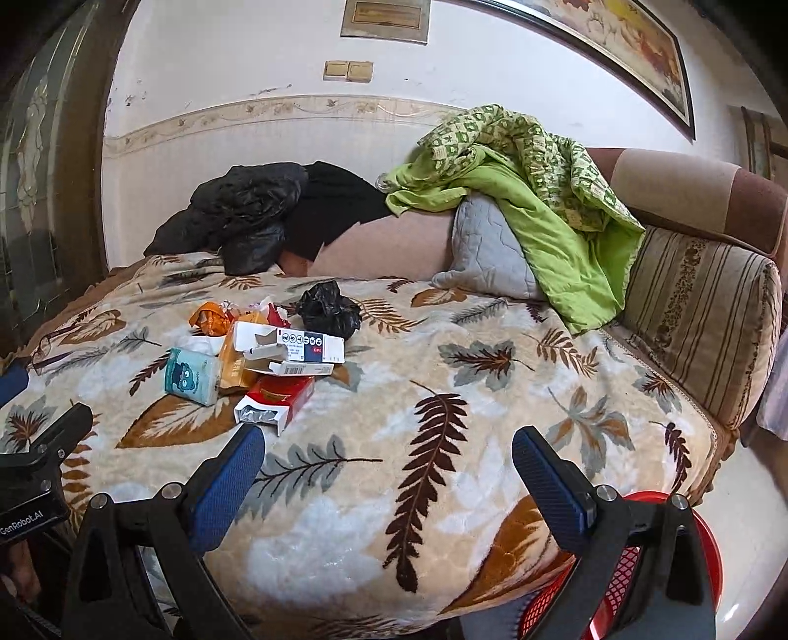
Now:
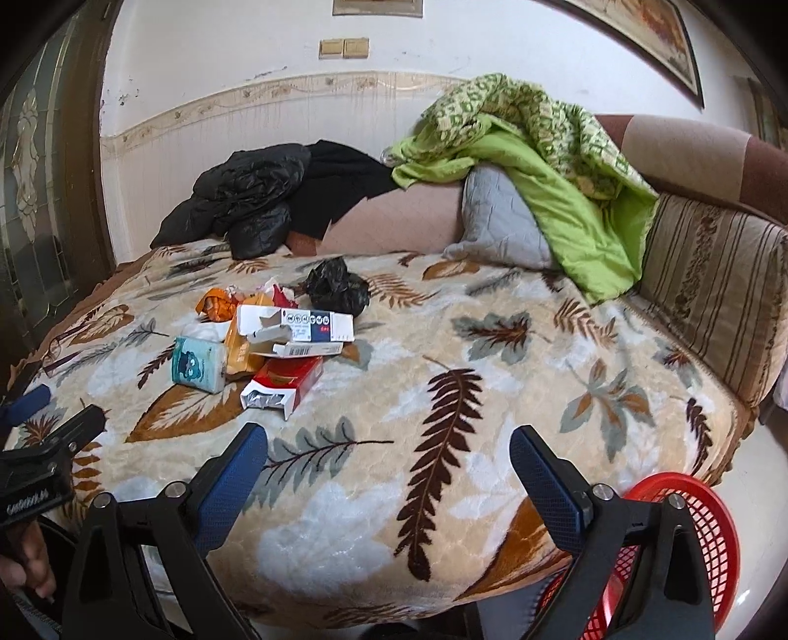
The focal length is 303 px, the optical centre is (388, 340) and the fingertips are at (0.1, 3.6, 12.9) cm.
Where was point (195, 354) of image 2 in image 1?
[190, 366]
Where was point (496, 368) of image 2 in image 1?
[480, 394]
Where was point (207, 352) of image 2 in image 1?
[202, 365]
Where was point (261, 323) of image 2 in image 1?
[257, 341]
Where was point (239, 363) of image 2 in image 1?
[233, 378]
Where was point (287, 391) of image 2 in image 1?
[281, 408]
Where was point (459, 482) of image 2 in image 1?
[445, 499]
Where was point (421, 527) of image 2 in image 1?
[409, 540]
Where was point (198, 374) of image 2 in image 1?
[191, 386]
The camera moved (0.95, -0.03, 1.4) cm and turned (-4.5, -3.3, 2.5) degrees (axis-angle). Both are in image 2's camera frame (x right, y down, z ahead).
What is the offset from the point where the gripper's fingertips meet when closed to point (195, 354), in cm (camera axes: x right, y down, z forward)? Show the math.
Same point in image 1: (190, 366)
Lens distortion: too large to triangulate
Depth by eye ≈ 28.5 cm
Right of the camera ≈ -21.3 cm
Down from the camera ≈ 1.5 cm
Offset = (right, down, depth) - fingertips = (-21.3, 1.5, 28.5) - (0.1, 3.6, 12.9) = (-21.4, -2.1, 15.6) cm
Between the fingers? no
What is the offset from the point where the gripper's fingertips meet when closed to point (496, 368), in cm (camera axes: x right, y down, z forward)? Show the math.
Same point in image 1: (480, 394)
Lens distortion: small
Corrected for the turn = (480, 394) rotated by (4.5, 3.3, -2.5) degrees = (500, 366)
Disparity in x = 500 - 496 = 4 px, too small to triangulate
Depth by eye ≈ 33.9 cm
Right of the camera ≈ 12.6 cm
Down from the camera ≈ 3.4 cm
Offset = (right, down, depth) - fingertips = (12.6, 3.4, 33.9) - (0.1, 3.6, 12.9) = (12.5, -0.2, 21.0) cm
Between the fingers? no
